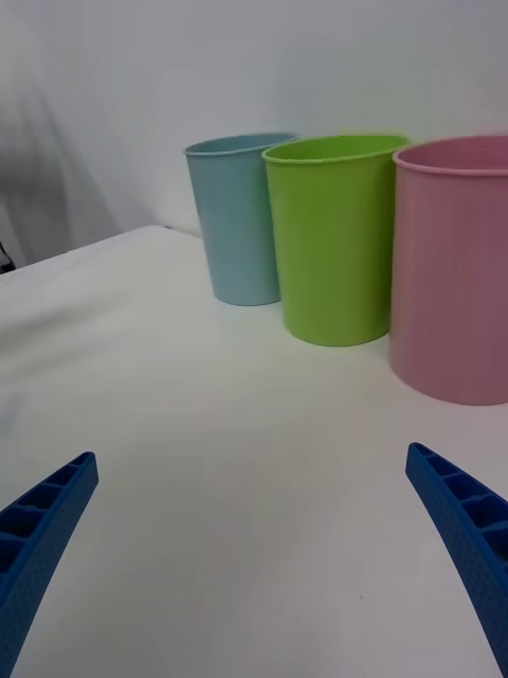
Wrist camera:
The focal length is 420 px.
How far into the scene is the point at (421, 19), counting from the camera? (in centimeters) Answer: 44.0 cm
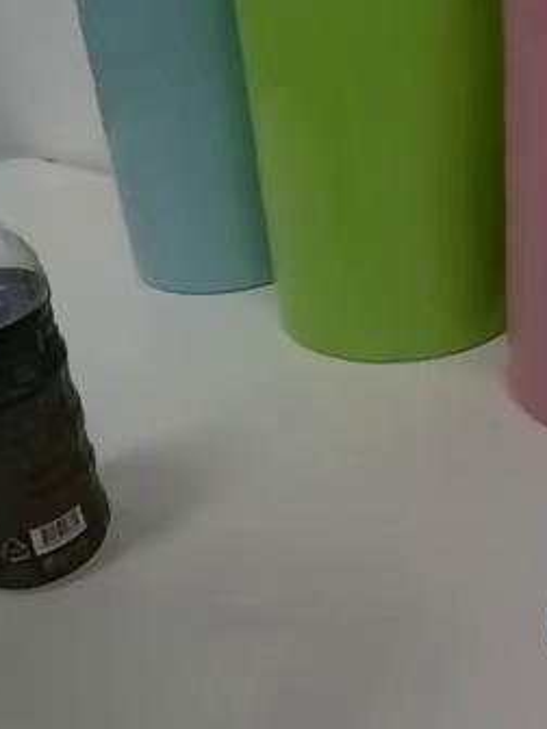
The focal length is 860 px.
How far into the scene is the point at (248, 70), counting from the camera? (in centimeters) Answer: 46.3 cm
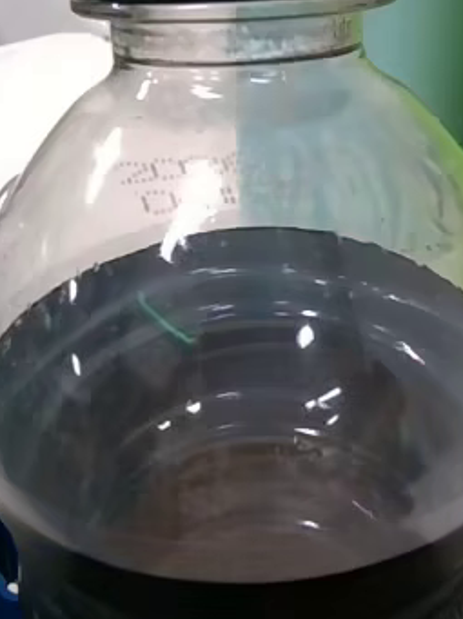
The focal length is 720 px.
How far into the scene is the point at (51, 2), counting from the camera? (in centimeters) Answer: 79.3 cm
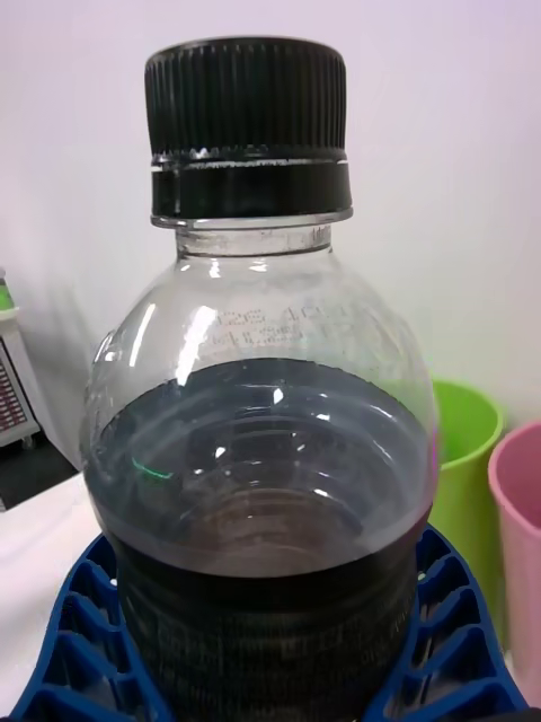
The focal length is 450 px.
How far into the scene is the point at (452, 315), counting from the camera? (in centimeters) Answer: 41.0 cm
